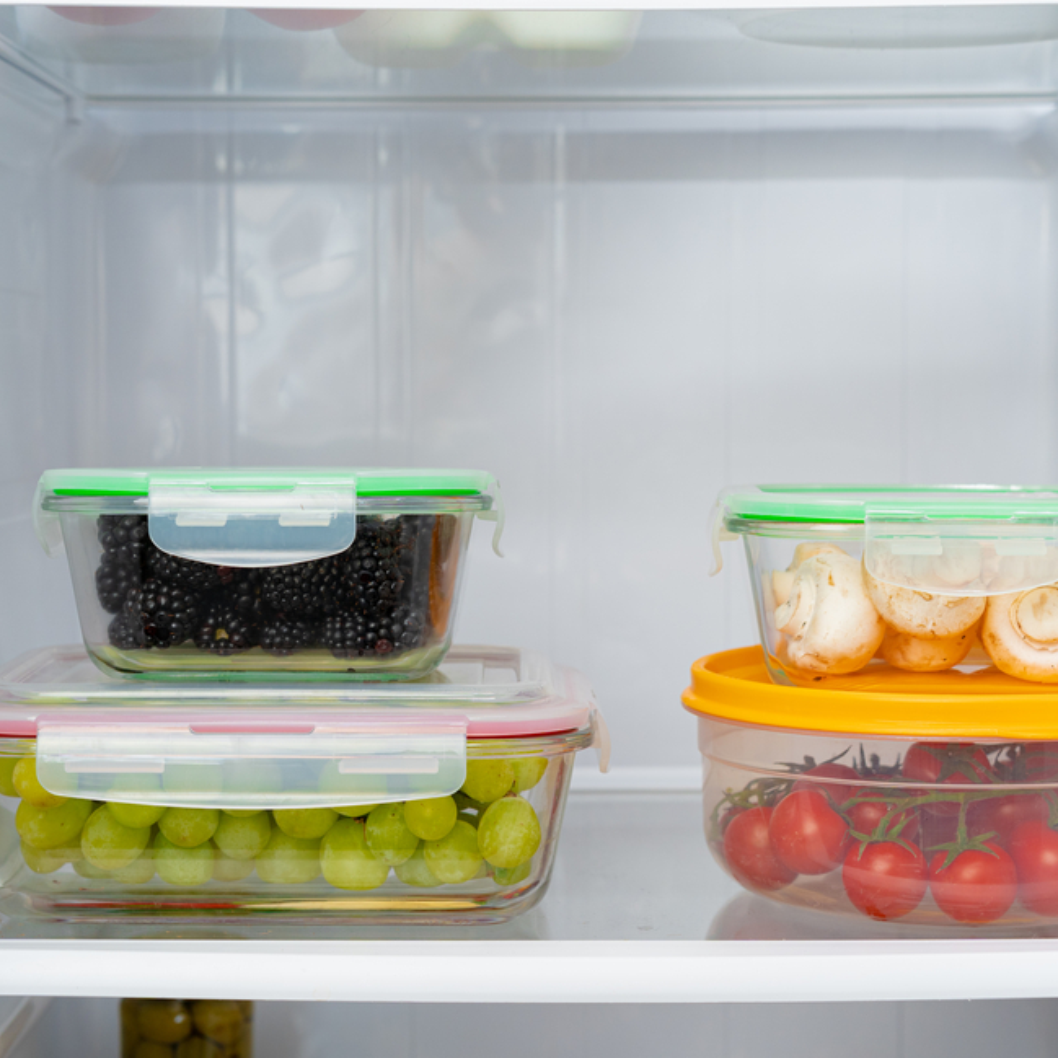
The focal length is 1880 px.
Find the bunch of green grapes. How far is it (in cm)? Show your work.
Position in the image: (286, 837)
Edges: (17, 832), (540, 837)
Apparent span = sqrt((540 - 17)**2 + (837 - 832)**2) = 523 px
True span ~ 18.6 cm
Depth = focal length * true span / apparent span = 1880 * 18.6 / 523 = 66.9 cm
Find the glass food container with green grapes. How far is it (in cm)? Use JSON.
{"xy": [269, 789], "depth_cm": 65.3}
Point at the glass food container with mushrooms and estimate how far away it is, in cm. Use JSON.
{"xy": [951, 582], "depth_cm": 65.5}
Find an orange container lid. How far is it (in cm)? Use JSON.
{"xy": [967, 714], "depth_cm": 64.6}
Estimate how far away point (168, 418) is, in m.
0.890
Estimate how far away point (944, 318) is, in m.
0.889
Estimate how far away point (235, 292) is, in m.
0.889
